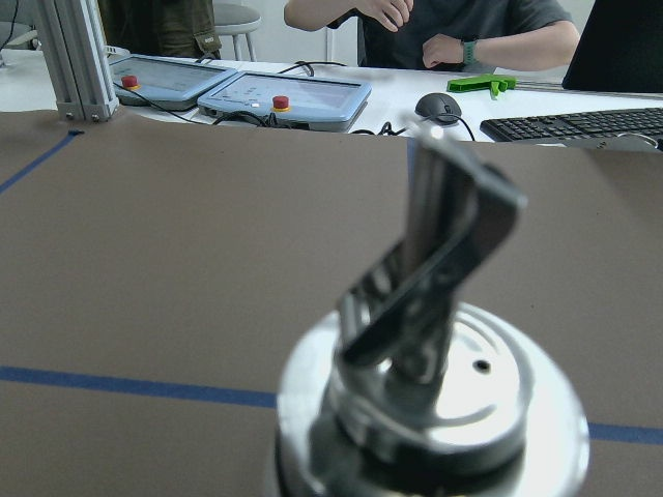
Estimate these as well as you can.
Q1. Could you figure out which of pixel (246, 83) and pixel (261, 363) is farther away?
1: pixel (246, 83)
2: pixel (261, 363)
A1. 1

Q2. How far from pixel (575, 84) is pixel (371, 38)?
1: 27 inches
2: 49 inches
A2. 1

Q3. Can you tell me which is farther away, pixel (371, 38) or pixel (96, 186)?
1: pixel (96, 186)
2: pixel (371, 38)
A3. 2

Q4. dist pixel (246, 83) to pixel (261, 363)?
1: 17 inches
2: 32 inches
A4. 2

Q5. Depth to pixel (304, 113), please.
1: 14 inches
2: 34 inches
3: 22 inches
4: 51 inches
A5. 2

